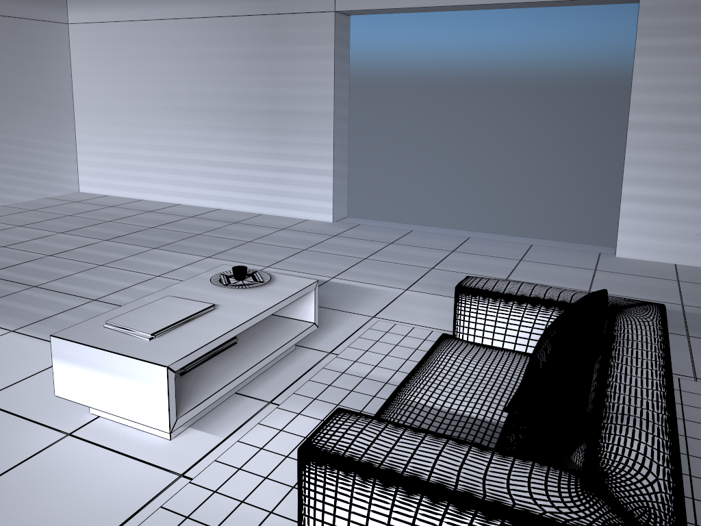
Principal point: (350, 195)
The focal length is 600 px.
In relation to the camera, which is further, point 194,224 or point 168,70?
point 168,70

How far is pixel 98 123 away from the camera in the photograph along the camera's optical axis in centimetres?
789

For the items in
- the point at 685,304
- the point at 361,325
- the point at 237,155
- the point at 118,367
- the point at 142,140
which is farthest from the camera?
the point at 142,140

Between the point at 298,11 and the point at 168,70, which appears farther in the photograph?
the point at 168,70

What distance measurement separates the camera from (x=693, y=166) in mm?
5016

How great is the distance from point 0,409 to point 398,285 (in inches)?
104

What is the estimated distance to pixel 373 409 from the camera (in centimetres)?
275

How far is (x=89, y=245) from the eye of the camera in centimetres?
551

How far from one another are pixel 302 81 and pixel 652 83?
338 cm

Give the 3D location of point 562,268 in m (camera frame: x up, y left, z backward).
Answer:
(-0.60, -1.75, -4.99)

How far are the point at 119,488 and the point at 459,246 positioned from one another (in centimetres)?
399

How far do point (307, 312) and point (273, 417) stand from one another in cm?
79

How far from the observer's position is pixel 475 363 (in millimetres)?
2560

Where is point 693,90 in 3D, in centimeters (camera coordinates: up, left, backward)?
(86, -280, -493)

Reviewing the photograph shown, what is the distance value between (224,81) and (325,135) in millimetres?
1437

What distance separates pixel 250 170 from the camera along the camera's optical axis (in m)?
6.96

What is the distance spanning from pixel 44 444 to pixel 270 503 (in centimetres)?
102

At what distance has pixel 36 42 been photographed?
748cm

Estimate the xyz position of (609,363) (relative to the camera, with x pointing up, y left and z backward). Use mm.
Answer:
(-562, -871, -2027)

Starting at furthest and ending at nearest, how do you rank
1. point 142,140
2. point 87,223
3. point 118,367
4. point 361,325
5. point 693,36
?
1. point 142,140
2. point 87,223
3. point 693,36
4. point 361,325
5. point 118,367

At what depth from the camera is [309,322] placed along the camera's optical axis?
3381 mm

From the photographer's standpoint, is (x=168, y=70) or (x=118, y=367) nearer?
(x=118, y=367)

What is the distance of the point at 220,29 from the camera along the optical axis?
6.84 metres
